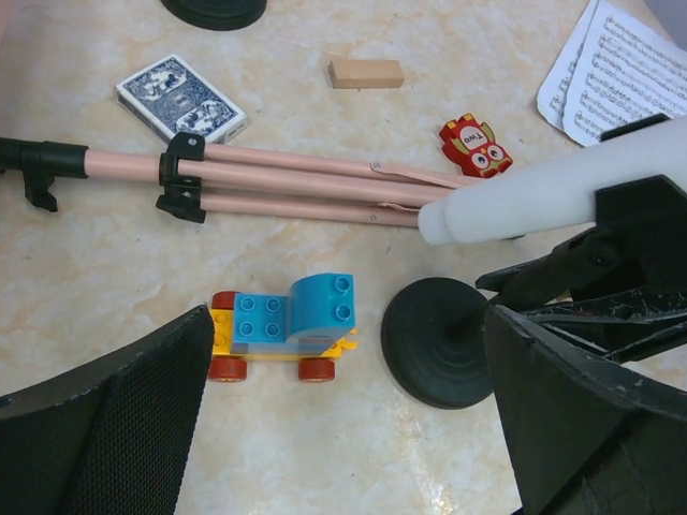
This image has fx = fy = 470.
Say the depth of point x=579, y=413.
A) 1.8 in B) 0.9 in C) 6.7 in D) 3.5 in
D) 3.5 in
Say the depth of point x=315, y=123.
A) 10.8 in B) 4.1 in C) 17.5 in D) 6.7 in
C) 17.5 in
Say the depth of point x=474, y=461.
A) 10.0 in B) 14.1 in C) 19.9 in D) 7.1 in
B) 14.1 in
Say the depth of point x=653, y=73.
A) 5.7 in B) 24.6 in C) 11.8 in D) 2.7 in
B) 24.6 in
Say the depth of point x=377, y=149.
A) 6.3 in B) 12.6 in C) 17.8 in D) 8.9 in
C) 17.8 in
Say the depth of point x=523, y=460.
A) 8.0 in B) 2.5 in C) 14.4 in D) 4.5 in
D) 4.5 in
